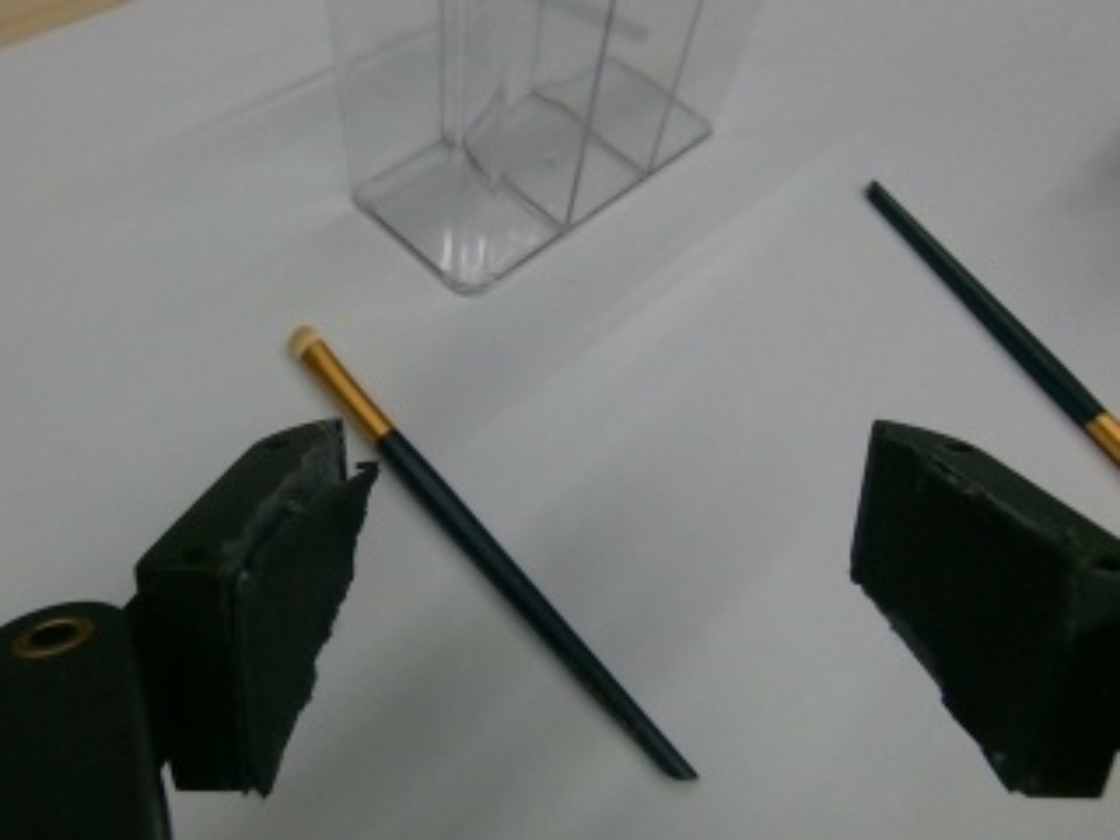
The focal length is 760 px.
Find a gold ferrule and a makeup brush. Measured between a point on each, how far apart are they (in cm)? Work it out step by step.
Gold ferrule: pixel (1107, 432), depth ≈ 22.4 cm
Makeup brush: pixel (411, 467), depth ≈ 19.6 cm
Gap in the image plane ≈ 20.2 cm
Depth gap = 22.4 - 19.6 = 2.8 cm
Straight-line distance = √(gap in the image plane² + depth gap²) = √(20.2² + 2.8²) = 20.4 cm
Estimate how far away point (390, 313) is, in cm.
22.5
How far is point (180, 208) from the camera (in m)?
0.237
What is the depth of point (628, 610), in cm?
18.8
